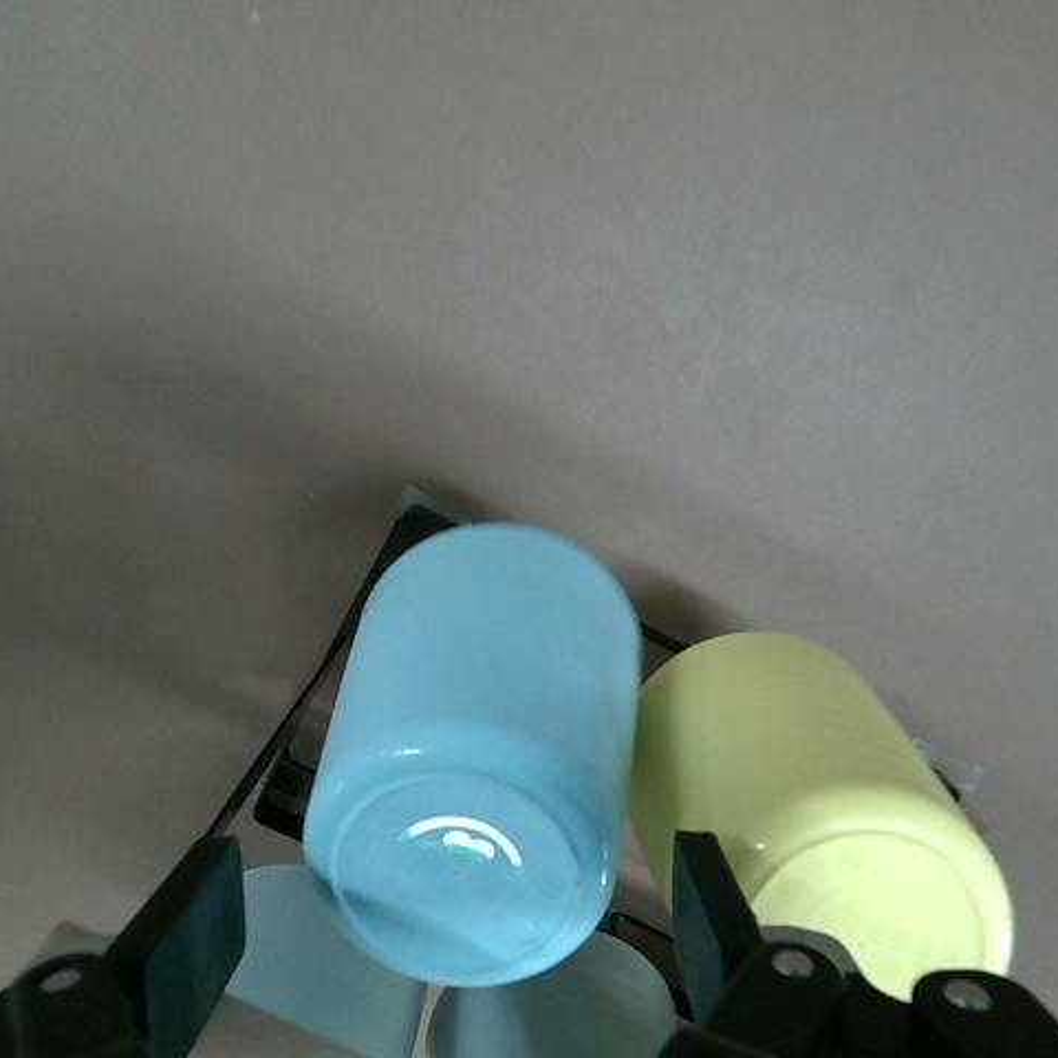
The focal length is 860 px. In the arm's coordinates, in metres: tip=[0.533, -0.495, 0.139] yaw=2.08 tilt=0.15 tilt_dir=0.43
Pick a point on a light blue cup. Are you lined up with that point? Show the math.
Light blue cup: at (466, 816)
Spot straight below the gripper: (460, 861)
Error right in the image ~ 0.002 m
Error up in the image ~ 0.015 m
Image right, in the arm's axes = (cos(yaw), sin(yaw)) = (cos(2.08), sin(2.08)) = (-0.487, 0.873)
Image up, in the arm's axes = (-sin(yaw), cos(yaw)) = (-0.873, -0.487)
Move = error right * image right + error up * image up = 0.002 * (-0.487, 0.873) + 0.015 * (-0.873, -0.487) = (-0.014, -0.006) m
Goal = tip + move = (0.533, -0.495) + (-0.014, -0.006) = (0.519, -0.501) m
Length of the move = sqrt((-0.014)**2 + (-0.006)**2) = 0.015 m
Lined up (within 0.02 m)? 0.015 < 0.02, so yes
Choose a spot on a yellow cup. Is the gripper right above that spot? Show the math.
Yellow cup: at (768, 748)
Spot straight below the gripper: (460, 861)
Error right in the image ~ 0.066 m
Error up in the image ~ 0.010 m
Image right, in the arm's axes = (cos(yaw), sin(yaw)) = (cos(2.08), sin(2.08)) = (-0.487, 0.873)
Image up, in the arm's axes = (-sin(yaw), cos(yaw)) = (-0.873, -0.487)
Move = error right * image right + error up * image up = 0.066 * (-0.487, 0.873) + 0.010 * (-0.873, -0.487) = (-0.041, 0.053) m
Goal = tip + move = (0.533, -0.495) + (-0.041, 0.053) = (0.492, -0.442) m
Length of the move = sqrt((-0.041)**2 + 0.053**2) = 0.067 m
Lined up (within 0.02 m)? 0.067 >= 0.02, so no
